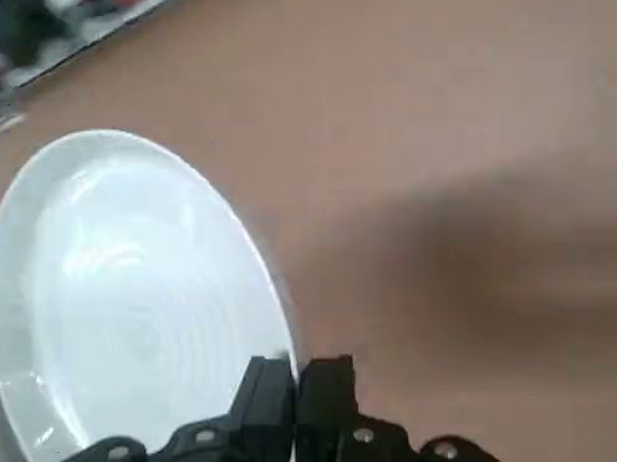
Question: Is the point at (546,188) more remote from the camera than the point at (111,109)?
Answer: no

Question: Estimate depth: the point at (426,201).
Answer: 48.5 centimeters

Question: camera to the point at (399,142) distance pls
Answer: 49.3 centimeters

Question: dist the point at (546,188) to the point at (444,16)?
Answer: 19.0 centimeters

Question: From this vantage point, how far off is the point at (444,16)?
Answer: 45.3 centimeters

Question: Tell me how far into the scene the point at (458,101) sits, measured from the camera.
Answer: 45.7 centimeters

